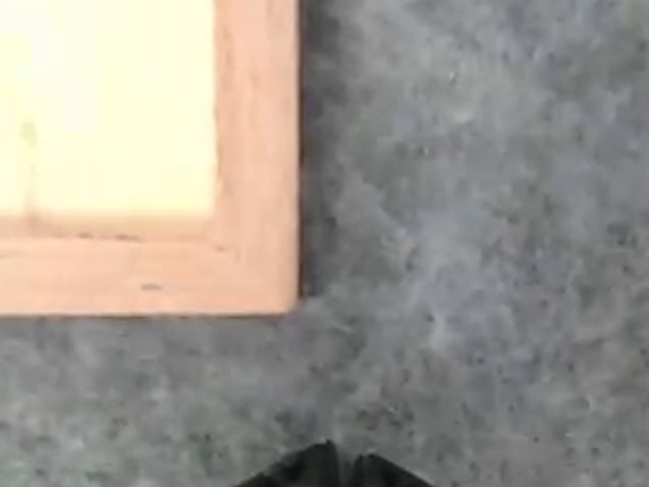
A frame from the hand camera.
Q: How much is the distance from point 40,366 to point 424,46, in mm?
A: 61
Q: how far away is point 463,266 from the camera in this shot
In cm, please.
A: 11.9
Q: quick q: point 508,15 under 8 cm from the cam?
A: no
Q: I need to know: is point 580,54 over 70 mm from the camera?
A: yes
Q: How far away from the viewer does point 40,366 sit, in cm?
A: 11.5
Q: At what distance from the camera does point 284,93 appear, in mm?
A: 114
